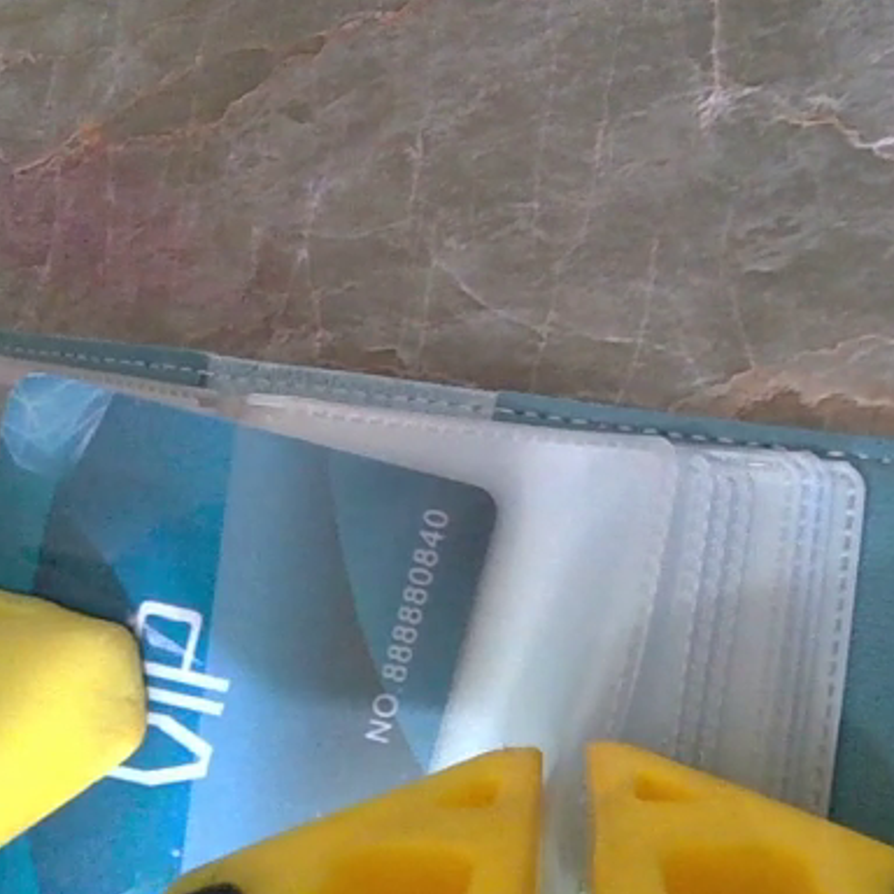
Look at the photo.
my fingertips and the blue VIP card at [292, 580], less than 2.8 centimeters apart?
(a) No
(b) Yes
(a)
